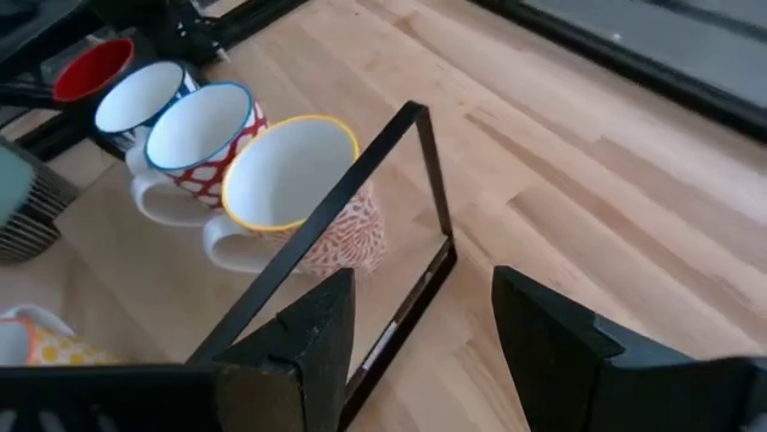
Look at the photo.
Locate the white handle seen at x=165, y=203 relative to the gripper fingertips. Express the answer as x, y, z in mm on the camera axes x forward, y left, z up. (173, 174, 29)
Tell me the x, y and z of the red-patterned mug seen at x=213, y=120 as seen from the camera, in mm, with x forward, y left, z up. (284, 129, 71)
